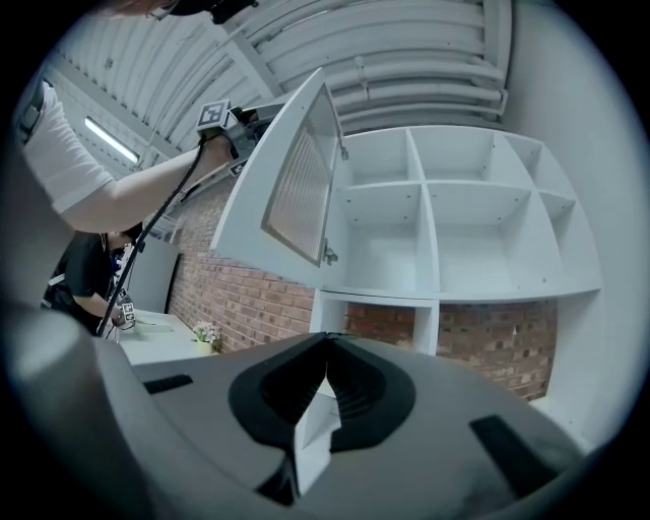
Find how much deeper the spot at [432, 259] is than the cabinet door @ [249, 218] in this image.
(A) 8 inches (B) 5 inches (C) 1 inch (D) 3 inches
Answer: B
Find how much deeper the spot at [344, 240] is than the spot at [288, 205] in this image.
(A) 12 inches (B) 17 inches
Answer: A
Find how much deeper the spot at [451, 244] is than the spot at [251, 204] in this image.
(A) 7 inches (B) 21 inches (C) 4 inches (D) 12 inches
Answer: D
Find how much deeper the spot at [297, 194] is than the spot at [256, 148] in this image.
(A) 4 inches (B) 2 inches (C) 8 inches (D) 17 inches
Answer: A
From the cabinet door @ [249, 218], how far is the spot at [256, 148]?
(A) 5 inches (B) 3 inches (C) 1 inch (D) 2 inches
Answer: A
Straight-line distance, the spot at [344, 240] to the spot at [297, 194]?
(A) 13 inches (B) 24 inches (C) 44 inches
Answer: A
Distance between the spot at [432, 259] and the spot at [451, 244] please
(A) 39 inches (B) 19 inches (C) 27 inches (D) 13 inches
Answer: D
